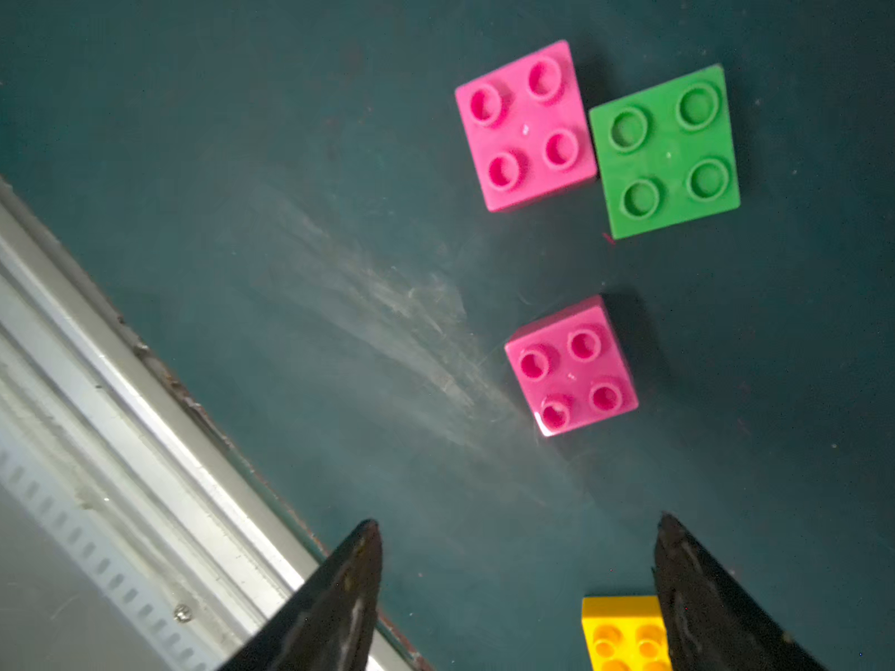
1. Would a hand coming straight in from the right edge of the frame pass the green brick @ x=664, y=150's horizontal position before reaching the pink brick @ x=523, y=124's?
yes
2. Once the photo is flipped left to right, which side of the frame holds the green brick @ x=664, y=150, left or right?
left
3. Pushed sideways the short way to the frame's border, which border does the yellow brick @ x=622, y=633 hit, left or right?
right
4. Would shifting the gripper to the right, as the camera sees it, shrink its sideways misalignment with the yellow brick @ x=622, y=633?
yes
